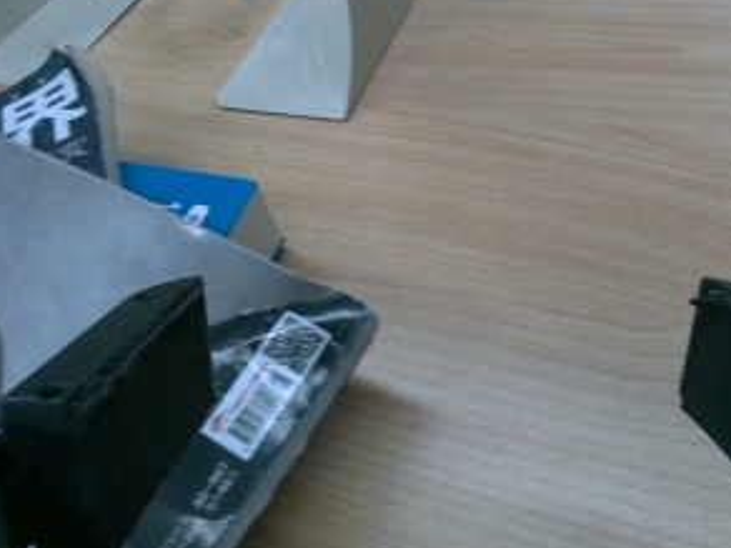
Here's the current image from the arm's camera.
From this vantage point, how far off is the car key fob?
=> No car key fob in view, so I can't say.
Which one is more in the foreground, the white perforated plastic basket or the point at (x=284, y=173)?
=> There isn't a white perforated plastic basket in this view.
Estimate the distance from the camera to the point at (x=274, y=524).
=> 17.9 cm.
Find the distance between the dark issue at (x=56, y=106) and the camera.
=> 23.8 cm.
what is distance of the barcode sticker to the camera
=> 14.5 cm.
